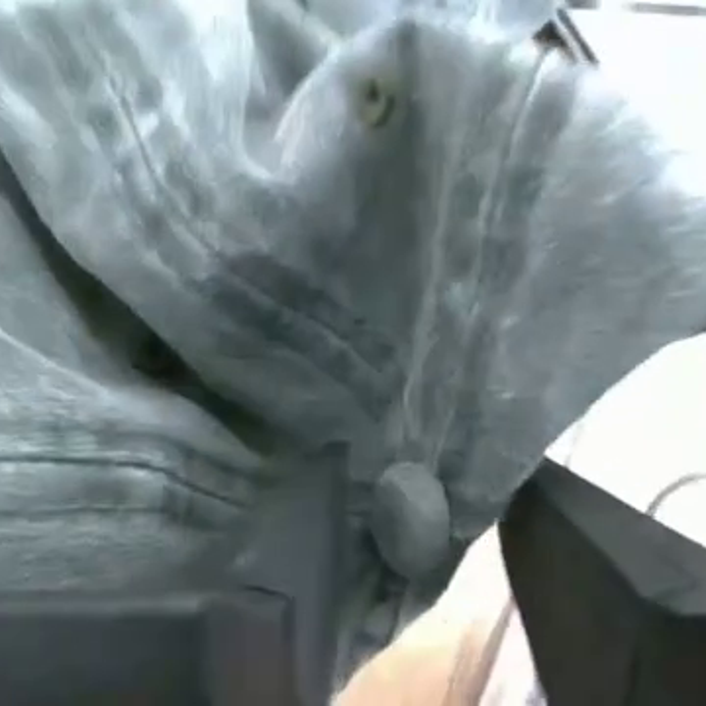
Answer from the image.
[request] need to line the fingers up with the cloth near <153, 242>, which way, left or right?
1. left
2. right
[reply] 1.
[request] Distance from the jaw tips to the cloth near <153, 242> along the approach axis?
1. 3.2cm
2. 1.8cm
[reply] 2.
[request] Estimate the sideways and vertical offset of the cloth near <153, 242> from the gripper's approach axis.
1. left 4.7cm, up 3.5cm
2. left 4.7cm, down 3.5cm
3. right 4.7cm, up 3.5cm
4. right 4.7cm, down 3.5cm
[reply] 1.
